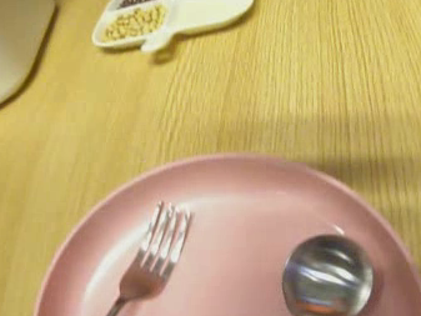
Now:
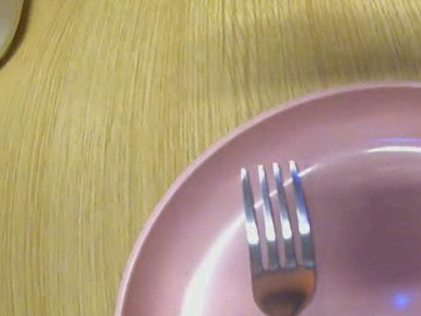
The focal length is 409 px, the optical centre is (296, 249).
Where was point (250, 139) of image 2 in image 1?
[146, 186]
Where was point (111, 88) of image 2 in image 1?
[83, 136]
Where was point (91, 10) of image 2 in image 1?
[85, 67]
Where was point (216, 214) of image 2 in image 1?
[118, 233]
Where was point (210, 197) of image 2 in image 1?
[115, 221]
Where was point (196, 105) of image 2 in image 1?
[133, 158]
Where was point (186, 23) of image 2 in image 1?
[144, 92]
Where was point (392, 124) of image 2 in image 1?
[241, 185]
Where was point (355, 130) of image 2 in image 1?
[216, 187]
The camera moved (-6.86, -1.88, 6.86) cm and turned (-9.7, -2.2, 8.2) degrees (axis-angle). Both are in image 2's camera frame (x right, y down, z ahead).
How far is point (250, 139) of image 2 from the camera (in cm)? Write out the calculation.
Same point in image 1: (146, 186)
Lens distortion: too large to triangulate
Depth by eye ~ 14.8 cm
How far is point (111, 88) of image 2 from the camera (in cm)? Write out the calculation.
Same point in image 1: (83, 136)
Lens distortion: too large to triangulate
Depth by eye ~ 20.1 cm
